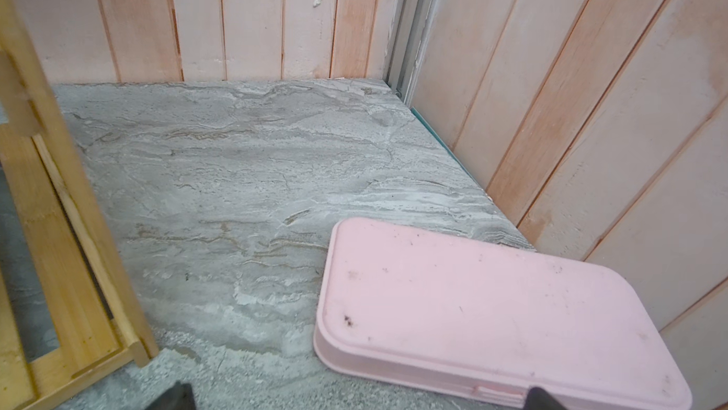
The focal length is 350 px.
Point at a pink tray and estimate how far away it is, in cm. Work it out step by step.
Pixel: (463, 317)
Edge pixels: (321, 289), (672, 358)
Size in the image = sqrt((672 - 321)**2 + (358 - 289)**2) = 358 px
Physical size ~ 20.6 cm
Distance from the camera = focal length * physical size / size in the image = 350 * 20.6 / 358 = 20.1 cm
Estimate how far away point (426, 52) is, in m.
0.471
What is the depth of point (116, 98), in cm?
35.1
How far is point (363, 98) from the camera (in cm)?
44.3
